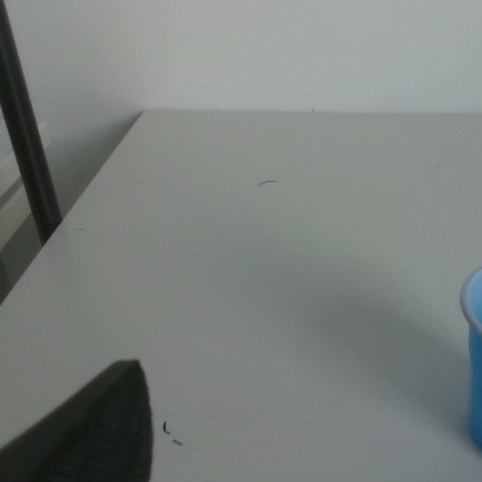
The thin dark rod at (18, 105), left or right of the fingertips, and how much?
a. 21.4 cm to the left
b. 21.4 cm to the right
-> a.
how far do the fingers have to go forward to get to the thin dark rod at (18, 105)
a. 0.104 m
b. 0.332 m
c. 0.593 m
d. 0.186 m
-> b.
